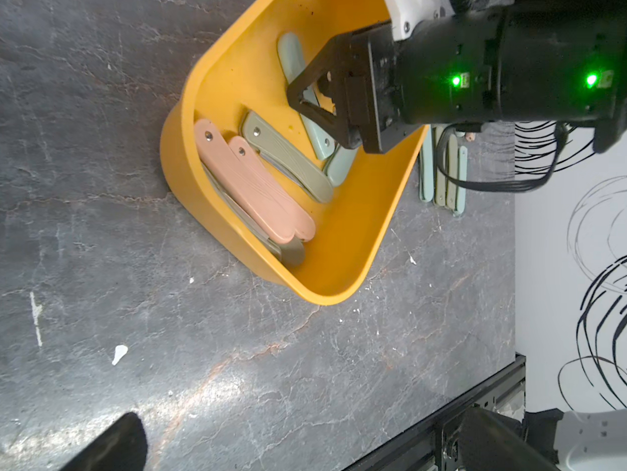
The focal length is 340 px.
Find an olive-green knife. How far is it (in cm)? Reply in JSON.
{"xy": [287, 156], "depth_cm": 26.6}
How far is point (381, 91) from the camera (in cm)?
19.7
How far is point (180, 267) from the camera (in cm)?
21.7
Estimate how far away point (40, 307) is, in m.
0.168
